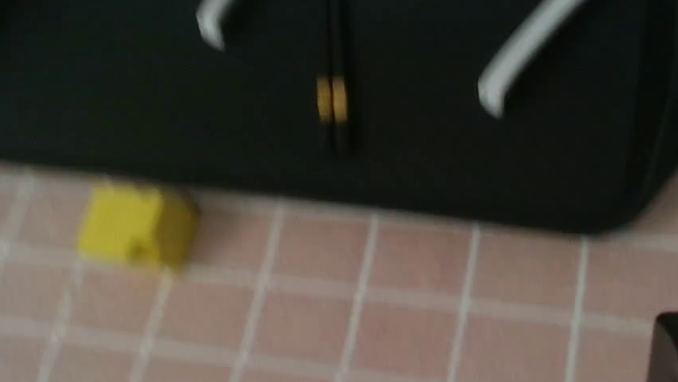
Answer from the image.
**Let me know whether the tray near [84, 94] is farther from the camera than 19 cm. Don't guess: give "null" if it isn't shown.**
Yes.

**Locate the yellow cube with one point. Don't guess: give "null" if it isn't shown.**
[135, 224]

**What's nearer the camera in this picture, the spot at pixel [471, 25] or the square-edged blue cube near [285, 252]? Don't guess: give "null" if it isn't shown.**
null

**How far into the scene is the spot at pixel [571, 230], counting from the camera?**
About 31.3 cm.

